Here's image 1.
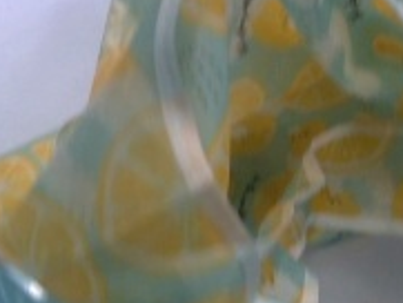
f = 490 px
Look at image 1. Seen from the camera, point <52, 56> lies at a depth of 35.7 cm.
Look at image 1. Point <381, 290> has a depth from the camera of 31.6 cm.
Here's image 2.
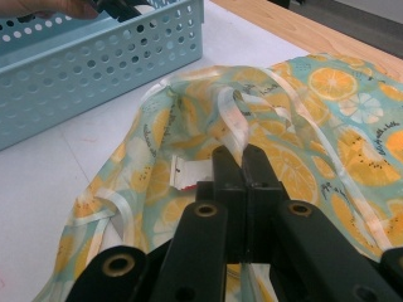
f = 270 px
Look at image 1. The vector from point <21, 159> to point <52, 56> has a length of 10.1 cm.
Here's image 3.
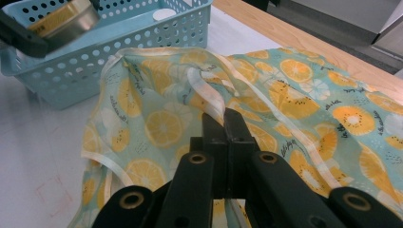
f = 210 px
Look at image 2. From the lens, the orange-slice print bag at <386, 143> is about 24.8 cm away.
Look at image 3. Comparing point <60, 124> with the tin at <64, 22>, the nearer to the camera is the tin at <64, 22>.
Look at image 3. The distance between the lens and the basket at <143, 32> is 28.8 cm.
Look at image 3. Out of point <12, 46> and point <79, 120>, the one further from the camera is point <79, 120>.
